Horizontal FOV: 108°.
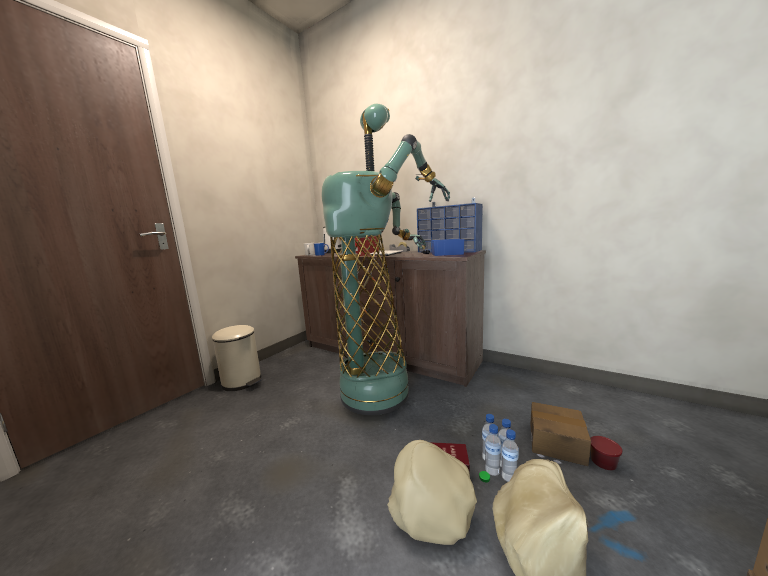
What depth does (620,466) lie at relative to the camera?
1121mm

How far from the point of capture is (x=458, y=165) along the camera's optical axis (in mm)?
1866

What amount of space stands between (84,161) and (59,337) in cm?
85.7

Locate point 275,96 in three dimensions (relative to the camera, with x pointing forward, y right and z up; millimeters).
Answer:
(2206, -851, 1502)

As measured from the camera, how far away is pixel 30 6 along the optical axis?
3.961 feet

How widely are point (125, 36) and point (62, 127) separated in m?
0.594

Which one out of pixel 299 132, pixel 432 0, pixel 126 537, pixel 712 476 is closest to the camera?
pixel 126 537

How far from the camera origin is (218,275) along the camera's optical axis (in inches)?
76.11

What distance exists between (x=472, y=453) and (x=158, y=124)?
93.17 inches

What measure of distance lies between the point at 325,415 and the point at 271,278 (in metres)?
1.230

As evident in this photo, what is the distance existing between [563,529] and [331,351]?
1.877 meters

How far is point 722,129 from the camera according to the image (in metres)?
1.237

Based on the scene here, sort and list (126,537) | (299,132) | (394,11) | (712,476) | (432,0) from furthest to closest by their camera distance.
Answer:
(299,132) > (394,11) > (432,0) > (712,476) > (126,537)

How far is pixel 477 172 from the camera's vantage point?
1.812m

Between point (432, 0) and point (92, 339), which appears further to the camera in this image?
point (432, 0)

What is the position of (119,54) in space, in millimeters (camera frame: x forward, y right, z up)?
(1449, -1363, 1203)

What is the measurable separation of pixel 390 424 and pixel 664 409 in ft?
4.583

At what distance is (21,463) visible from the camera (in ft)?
4.162

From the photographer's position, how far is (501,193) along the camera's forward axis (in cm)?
176.2

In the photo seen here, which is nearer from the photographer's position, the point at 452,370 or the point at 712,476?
the point at 712,476

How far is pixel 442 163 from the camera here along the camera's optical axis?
192.0 cm

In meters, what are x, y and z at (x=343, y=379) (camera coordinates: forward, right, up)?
(1.547, -0.223, -0.504)

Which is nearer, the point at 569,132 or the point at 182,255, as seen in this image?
the point at 569,132
